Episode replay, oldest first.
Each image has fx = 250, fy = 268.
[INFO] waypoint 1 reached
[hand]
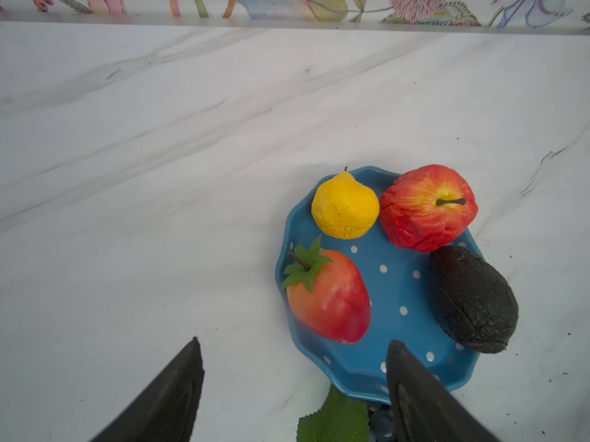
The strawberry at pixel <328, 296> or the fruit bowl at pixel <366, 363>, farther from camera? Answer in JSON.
{"value": "fruit bowl"}
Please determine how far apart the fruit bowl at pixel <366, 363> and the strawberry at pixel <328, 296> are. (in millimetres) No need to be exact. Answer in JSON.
{"value_mm": 80}
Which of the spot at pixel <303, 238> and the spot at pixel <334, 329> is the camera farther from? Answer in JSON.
{"value": "spot at pixel <303, 238>"}
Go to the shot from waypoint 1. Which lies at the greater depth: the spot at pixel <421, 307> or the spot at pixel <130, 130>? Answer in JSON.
{"value": "spot at pixel <130, 130>"}
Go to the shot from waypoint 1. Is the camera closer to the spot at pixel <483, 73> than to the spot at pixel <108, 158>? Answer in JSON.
{"value": false}
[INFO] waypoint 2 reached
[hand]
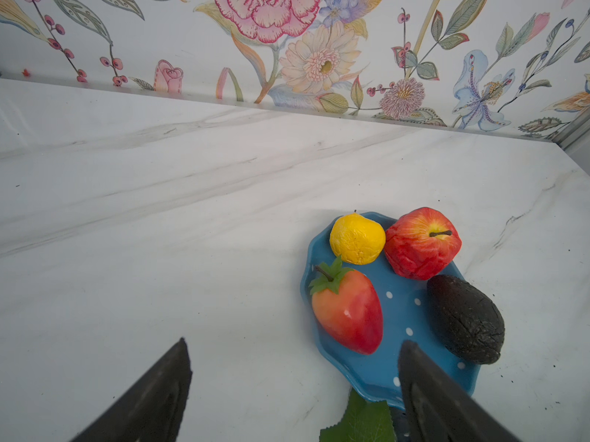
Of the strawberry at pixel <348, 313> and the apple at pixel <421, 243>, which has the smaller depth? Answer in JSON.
{"value": "strawberry"}
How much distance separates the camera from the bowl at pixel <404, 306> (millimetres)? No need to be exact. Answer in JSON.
{"value_mm": 271}
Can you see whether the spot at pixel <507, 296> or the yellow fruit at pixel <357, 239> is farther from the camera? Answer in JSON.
{"value": "spot at pixel <507, 296>"}
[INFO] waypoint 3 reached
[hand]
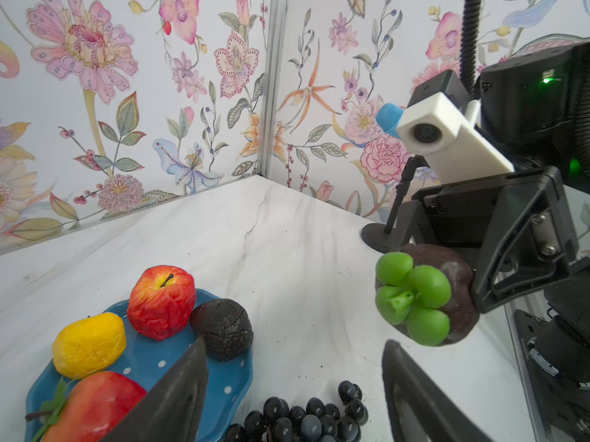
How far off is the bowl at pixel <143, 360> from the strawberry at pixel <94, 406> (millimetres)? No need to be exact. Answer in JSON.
{"value_mm": 82}
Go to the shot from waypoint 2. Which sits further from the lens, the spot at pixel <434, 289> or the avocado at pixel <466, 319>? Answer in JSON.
{"value": "spot at pixel <434, 289>"}
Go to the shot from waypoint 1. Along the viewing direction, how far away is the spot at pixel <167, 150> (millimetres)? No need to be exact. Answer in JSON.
{"value_mm": 265}
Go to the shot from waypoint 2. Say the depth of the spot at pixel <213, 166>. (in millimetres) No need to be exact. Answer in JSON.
{"value_mm": 346}
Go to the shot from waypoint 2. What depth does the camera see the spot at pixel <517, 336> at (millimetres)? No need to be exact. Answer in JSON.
{"value_mm": 289}
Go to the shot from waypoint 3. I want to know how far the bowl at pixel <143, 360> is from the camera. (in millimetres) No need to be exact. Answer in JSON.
{"value_mm": 270}
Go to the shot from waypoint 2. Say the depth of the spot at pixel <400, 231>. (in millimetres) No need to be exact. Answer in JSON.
{"value_mm": 256}
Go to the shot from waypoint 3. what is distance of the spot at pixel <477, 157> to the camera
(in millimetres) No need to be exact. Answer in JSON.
{"value_mm": 177}
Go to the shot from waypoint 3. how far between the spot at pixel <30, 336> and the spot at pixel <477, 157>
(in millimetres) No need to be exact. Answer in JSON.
{"value_mm": 473}
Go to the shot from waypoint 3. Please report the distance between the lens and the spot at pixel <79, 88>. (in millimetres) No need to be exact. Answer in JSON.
{"value_mm": 416}
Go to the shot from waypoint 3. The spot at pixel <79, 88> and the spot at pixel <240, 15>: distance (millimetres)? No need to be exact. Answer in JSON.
{"value_mm": 429}
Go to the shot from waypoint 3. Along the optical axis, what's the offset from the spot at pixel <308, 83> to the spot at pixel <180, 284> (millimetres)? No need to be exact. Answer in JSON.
{"value_mm": -460}
